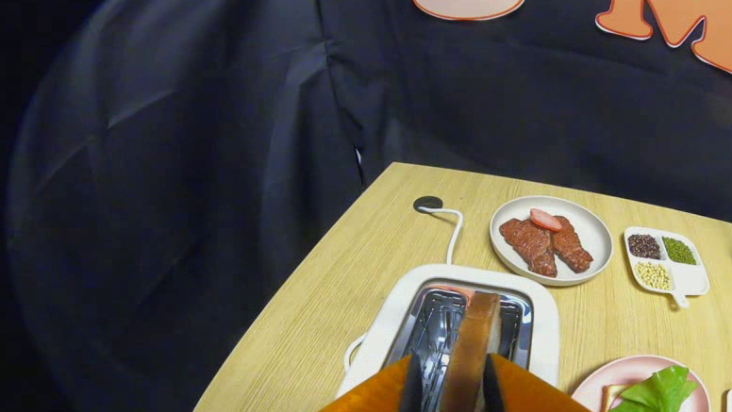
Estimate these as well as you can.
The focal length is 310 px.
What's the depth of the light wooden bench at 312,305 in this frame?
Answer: 41.0 cm
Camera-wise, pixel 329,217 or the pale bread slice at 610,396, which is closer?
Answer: The pale bread slice at 610,396
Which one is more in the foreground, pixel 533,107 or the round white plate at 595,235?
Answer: The round white plate at 595,235
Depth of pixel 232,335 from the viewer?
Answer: 79.4 cm
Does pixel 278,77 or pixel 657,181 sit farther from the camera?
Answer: Pixel 278,77
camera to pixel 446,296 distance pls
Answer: 20.0 cm
